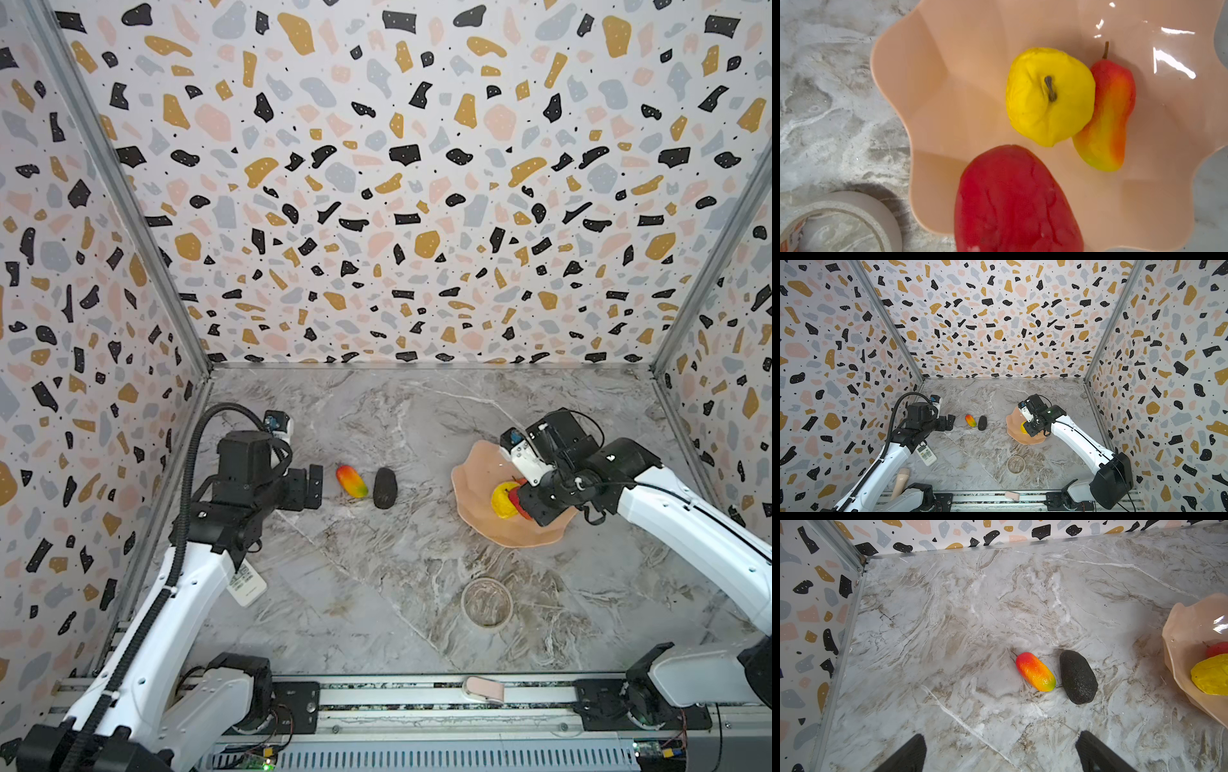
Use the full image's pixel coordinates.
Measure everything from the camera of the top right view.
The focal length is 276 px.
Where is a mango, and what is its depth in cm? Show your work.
Position in the image: (1106, 116)
Opposite edges: (1093, 166), (1119, 64)
Size in the image = √((1119 - 1093)² + (166 - 64)²) = 105 px
Actual size ≈ 7.6 cm
Distance = focal length · actual size / size in the image = 276 · 7.6 / 105 = 20.0 cm
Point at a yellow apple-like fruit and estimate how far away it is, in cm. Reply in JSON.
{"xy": [1050, 95], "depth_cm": 18.1}
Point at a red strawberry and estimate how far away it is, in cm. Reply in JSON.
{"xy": [1022, 231], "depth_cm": 8.1}
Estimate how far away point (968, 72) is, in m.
0.22
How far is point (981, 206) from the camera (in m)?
0.09
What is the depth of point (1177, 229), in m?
0.20
